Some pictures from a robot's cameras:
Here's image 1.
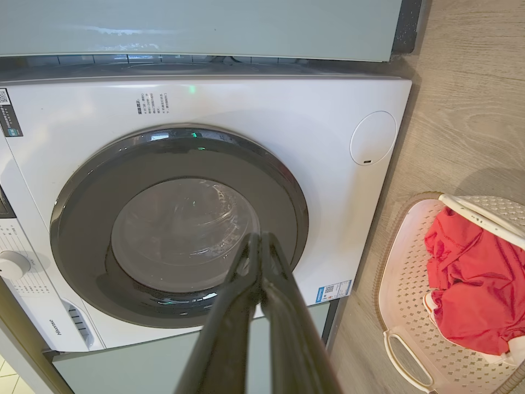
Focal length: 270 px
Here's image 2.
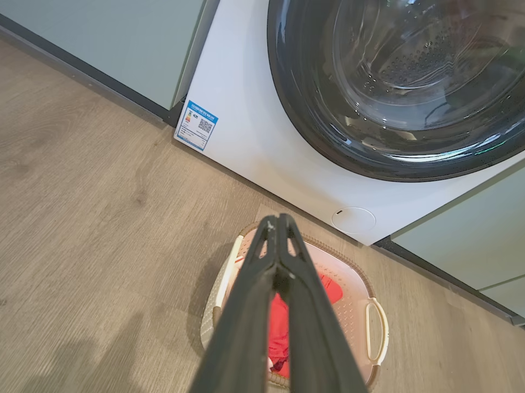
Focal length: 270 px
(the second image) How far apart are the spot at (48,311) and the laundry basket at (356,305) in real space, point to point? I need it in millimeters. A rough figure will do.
505 mm
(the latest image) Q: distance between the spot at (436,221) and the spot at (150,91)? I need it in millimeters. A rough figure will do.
728 mm
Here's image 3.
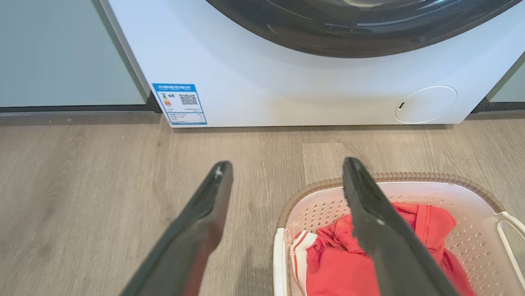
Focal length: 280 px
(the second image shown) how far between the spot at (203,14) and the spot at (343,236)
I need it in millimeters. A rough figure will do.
632 mm
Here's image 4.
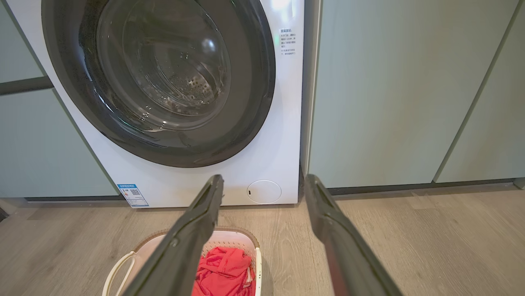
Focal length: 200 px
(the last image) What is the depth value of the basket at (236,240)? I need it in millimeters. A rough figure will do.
479 mm
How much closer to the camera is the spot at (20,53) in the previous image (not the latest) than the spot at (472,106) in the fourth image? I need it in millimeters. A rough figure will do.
95 mm
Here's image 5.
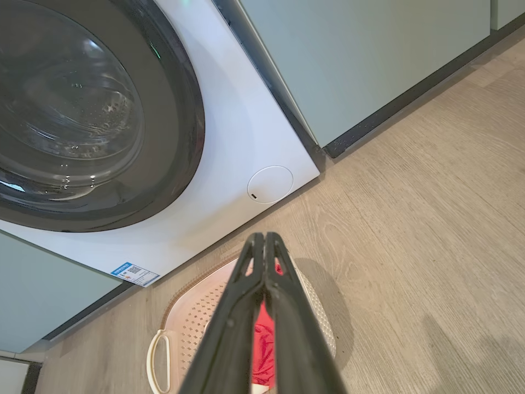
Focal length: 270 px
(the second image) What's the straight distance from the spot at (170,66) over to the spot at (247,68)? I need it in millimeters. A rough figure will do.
162 mm
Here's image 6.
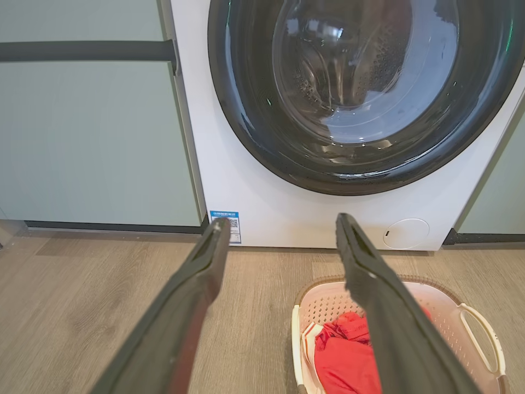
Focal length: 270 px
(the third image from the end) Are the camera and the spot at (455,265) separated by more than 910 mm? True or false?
false
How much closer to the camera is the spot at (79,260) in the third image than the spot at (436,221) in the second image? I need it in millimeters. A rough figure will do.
159 mm
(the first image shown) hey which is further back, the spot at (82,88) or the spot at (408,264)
the spot at (408,264)
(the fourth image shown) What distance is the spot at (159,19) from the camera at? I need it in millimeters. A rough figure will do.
408 mm
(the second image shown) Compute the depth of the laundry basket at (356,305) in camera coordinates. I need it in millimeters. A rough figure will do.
514 mm
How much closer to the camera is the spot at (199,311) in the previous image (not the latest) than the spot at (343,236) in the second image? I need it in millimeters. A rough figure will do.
225 mm
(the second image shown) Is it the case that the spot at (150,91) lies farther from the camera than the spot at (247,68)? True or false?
true
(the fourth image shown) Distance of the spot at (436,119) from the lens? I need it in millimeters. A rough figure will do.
530 mm
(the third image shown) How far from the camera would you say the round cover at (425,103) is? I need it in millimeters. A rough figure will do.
483 mm
